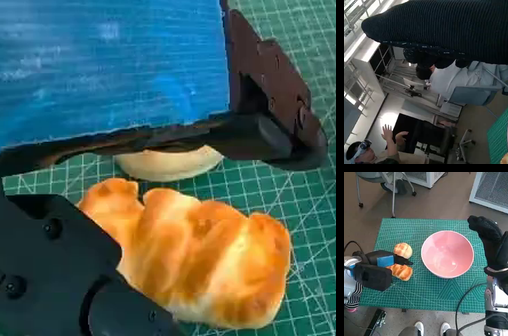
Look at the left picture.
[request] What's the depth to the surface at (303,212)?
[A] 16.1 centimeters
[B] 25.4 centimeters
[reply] B
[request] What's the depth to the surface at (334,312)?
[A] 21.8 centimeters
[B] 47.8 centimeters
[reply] A
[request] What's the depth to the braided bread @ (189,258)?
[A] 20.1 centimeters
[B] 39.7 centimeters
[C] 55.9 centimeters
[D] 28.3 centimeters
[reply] A
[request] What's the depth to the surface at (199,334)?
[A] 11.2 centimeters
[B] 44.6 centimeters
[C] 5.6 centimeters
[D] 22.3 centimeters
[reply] D
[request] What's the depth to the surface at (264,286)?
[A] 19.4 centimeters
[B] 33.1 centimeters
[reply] A
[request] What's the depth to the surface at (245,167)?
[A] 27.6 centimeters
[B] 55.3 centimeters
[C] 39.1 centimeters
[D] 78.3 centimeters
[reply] A
